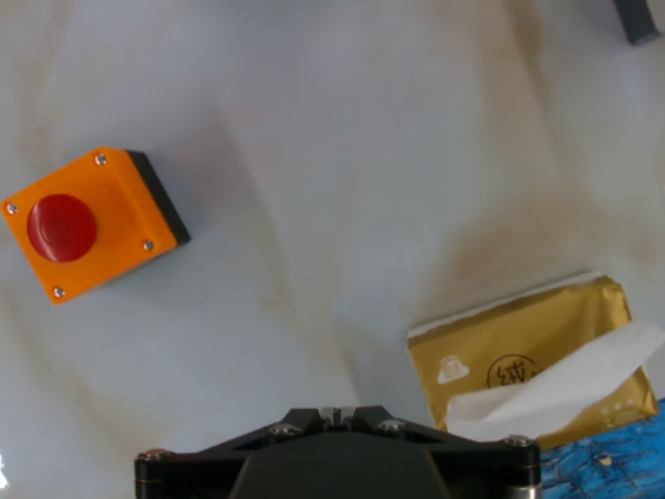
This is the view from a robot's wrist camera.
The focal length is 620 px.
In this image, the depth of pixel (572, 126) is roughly 418 mm.
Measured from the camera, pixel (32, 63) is 444 mm away.
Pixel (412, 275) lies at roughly 438 mm from the camera.
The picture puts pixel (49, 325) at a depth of 466 mm.
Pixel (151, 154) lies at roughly 444 mm from the camera.
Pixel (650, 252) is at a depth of 423 mm.
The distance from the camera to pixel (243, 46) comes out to 430 mm.
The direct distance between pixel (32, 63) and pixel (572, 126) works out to 374 mm.
